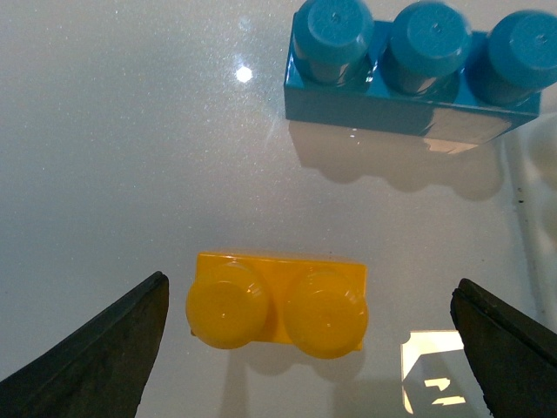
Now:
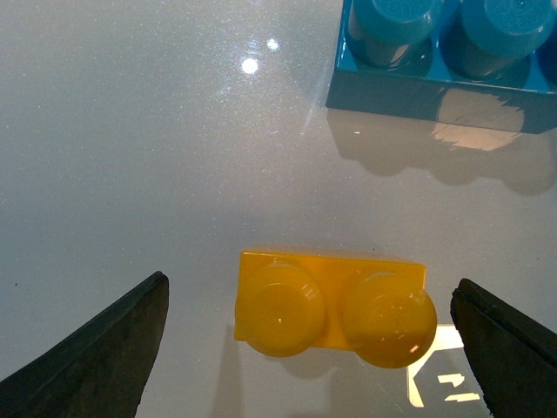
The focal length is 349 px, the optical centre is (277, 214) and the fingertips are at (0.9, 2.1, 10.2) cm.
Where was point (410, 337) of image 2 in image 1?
[342, 330]
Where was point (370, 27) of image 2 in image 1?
[310, 49]
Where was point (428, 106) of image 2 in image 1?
[375, 119]
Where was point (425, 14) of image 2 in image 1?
[357, 37]
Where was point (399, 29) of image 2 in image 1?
[336, 51]
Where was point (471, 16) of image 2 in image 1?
[396, 41]
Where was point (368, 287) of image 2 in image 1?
[307, 286]
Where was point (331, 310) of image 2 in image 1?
[278, 308]
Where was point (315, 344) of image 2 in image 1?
[260, 338]
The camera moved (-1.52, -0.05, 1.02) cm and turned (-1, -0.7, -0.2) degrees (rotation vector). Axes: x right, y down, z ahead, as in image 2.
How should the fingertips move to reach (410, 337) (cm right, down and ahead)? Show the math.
In image 1: (342, 330)
Lens distortion: small
Without the rotation = (342, 330) rotated by (1, 0.7, 0.2) degrees = (346, 324)
Disparity in x = 346 - 410 = -64 px
Pixels from centre = 346 - 277 = 69 px
Depth = (focal length * move right - pixels from centre * move ahead) / disparity = (349 * (-1.52) - 69 * 1.02) / (-64) = (-530.48 - 70.38) / (-64) = -600.86 / (-64) = 9.4 cm
Right of the camera = (x - centre x) * depth / focal length = (410 - 277) * 9.4 / 349 = 3.6 cm
Down from the camera = (y - centre y) * depth / focal length = (337 - 214) * 9.4 / 349 = 3.3 cm
Offset = (right, down, depth) - fingertips = (3.6, 3.3, 9.4) - (0.9, 2.1, 10.2) = (2.7, 1.2, -0.8) cm
Is that point where the fingertips would close? maybe
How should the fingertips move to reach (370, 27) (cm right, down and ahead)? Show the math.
In image 1: (310, 49)
Lens distortion: small
Without the rotation = (310, 49) rotated by (1, 0.7, 0.2) degrees = (315, 41)
Disparity in x = 315 - 370 = -55 px
Pixels from centre = 315 - 277 = 38 px
Depth = (focal length * move right - pixels from centre * move ahead) / disparity = (349 * (-1.52) - 38 * 1.02) / (-55) = (-530.48 - 38.76) / (-55) = -569.24 / (-55) = 10.3 cm
Right of the camera = (x - centre x) * depth / focal length = (370 - 277) * 10.3 / 349 = 2.7 cm
Down from the camera = (y - centre y) * depth / focal length = (27 - 214) * 10.3 / 349 = -5.5 cm
Offset = (right, down, depth) - fingertips = (2.7, -5.5, 10.3) - (0.9, 2.1, 10.2) = (1.8, -7.6, 0.1) cm
Is that point where the fingertips would close? no
